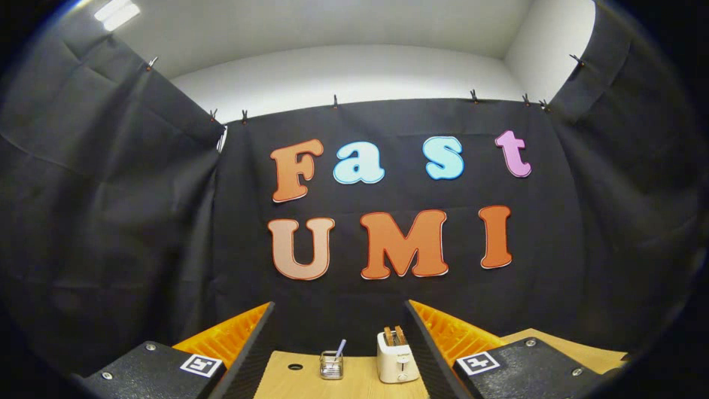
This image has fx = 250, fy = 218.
camera-to-surface at [181, 140] distance (centimeters)	84
depth reading for the white toaster at [397, 358] (centimeters)	50
viewer distance to the surface at [190, 276] (centimeters)	75
farther one between the surface at [329, 116] and the surface at [469, 196]	surface at [329, 116]
closer one (the surface at [150, 223], the surface at [497, 319])	surface at [150, 223]
the surface at [439, 290] depth value (centimeters)	80
